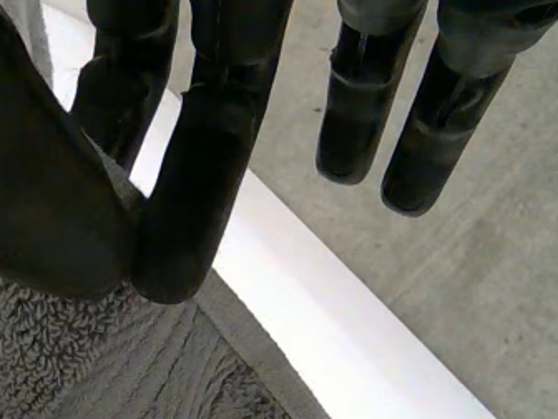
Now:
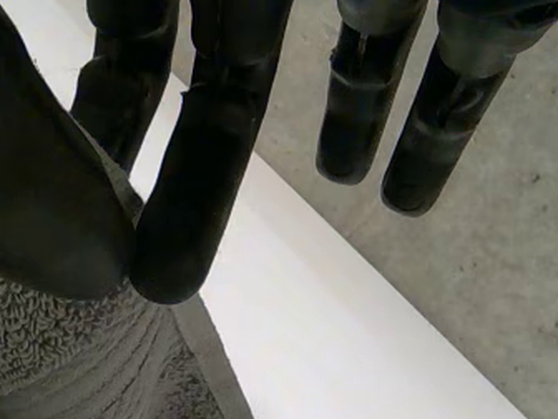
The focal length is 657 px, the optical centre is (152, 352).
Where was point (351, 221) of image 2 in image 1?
[393, 289]
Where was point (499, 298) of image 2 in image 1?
[545, 373]
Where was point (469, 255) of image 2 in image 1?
[514, 328]
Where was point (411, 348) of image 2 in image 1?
out of view
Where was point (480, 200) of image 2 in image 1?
[527, 273]
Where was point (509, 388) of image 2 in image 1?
out of view
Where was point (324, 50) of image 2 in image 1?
hidden
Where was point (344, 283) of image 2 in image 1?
[387, 354]
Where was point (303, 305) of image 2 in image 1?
[346, 378]
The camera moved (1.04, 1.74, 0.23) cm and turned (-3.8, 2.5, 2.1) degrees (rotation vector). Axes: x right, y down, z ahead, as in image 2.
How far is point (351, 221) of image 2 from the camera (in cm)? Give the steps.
Same point in image 1: (393, 289)
Lens distortion: small
Without the rotation = (393, 289) rotated by (3.8, -2.5, -2.1) degrees = (360, 238)
Shift in y = 238 - 221 = 17 px
Pixels from centre = 238 - 352 = -114 px
Depth = (focal length * move down - pixels from centre * move ahead) / shift = (657 * 1.74 - (-114) * 0.23) / 17 = (1143.18 - (-26.22)) / 17 = 1169.4 / 17 = 68.8 cm
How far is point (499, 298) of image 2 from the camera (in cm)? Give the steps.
Same point in image 1: (545, 373)
Lens distortion: too large to triangulate
Depth ≈ 59.7 cm
